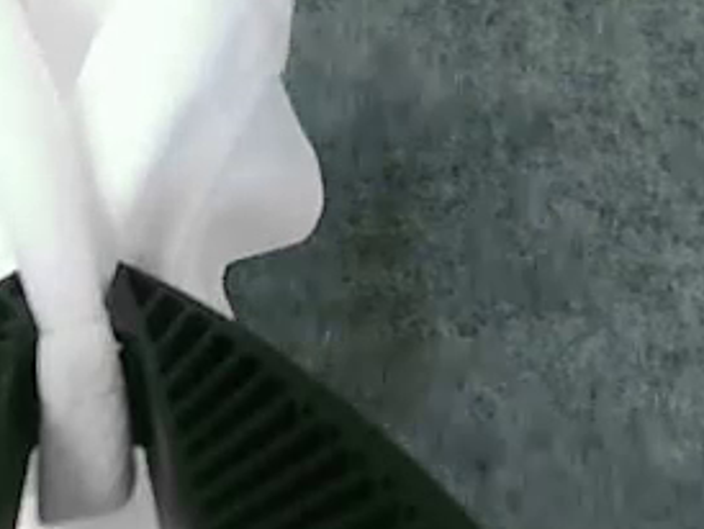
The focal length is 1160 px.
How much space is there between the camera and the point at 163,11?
0.479 feet

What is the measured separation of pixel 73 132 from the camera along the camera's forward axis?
0.143m

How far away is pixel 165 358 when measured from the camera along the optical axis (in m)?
0.119

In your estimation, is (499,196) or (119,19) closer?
(119,19)

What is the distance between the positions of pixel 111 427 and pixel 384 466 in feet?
0.117

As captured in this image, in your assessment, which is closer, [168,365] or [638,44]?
[168,365]

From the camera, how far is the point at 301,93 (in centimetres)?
22.7

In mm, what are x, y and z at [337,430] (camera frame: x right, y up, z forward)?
(-1, -15, 108)

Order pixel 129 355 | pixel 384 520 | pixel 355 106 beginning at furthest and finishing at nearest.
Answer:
1. pixel 355 106
2. pixel 129 355
3. pixel 384 520

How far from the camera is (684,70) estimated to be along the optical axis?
239 mm

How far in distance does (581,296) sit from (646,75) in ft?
0.147

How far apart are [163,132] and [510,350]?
4.28 inches

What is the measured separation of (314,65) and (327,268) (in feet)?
0.130

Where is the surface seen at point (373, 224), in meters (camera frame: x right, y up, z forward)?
(0.004, 0.008, 0.231)

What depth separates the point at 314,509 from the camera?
9.9cm

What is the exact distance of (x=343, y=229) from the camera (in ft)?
0.754

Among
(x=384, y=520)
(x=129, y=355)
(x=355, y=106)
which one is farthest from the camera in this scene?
(x=355, y=106)

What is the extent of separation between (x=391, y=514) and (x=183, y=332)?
0.111 feet

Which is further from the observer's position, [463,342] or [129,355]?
[463,342]

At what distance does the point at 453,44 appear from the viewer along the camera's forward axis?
0.232 metres

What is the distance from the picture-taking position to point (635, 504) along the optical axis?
0.789 ft

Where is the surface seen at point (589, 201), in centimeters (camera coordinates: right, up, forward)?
(4.5, 1.3, 23.7)
